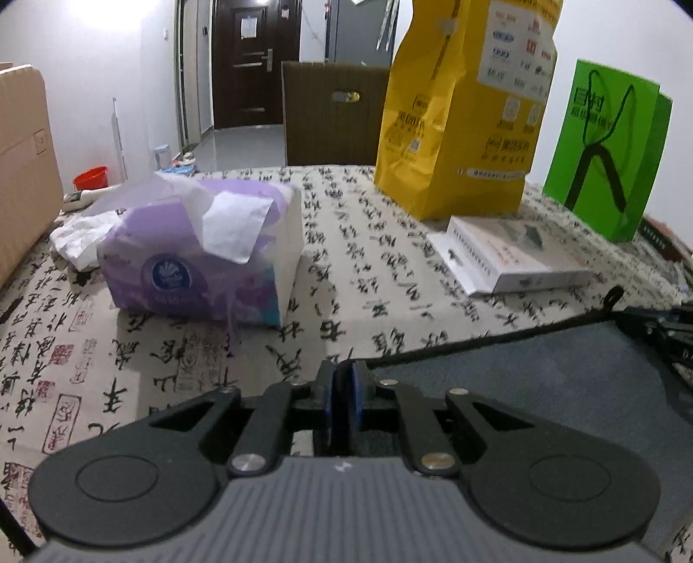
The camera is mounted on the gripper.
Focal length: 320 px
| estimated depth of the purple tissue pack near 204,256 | 6.5 inches |
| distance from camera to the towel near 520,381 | 6.4 inches |
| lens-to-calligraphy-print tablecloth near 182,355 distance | 7.0 inches |
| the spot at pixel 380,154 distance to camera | 14.5 inches |
